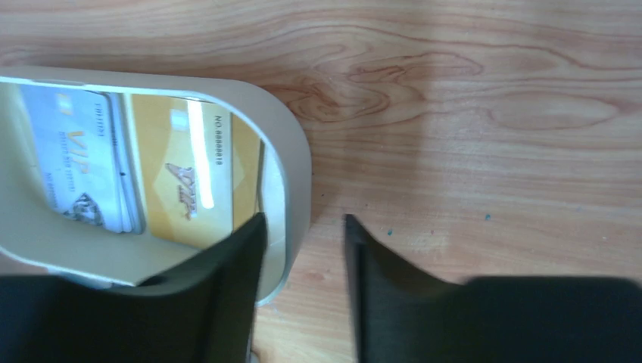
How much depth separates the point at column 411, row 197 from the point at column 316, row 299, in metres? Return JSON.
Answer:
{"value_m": 0.041}
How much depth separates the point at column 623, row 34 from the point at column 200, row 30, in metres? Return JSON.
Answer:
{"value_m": 0.036}
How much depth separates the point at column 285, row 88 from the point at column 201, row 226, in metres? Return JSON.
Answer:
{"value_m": 0.029}
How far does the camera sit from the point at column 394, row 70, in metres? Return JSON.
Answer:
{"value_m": 0.136}
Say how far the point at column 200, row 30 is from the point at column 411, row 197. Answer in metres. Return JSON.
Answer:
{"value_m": 0.125}
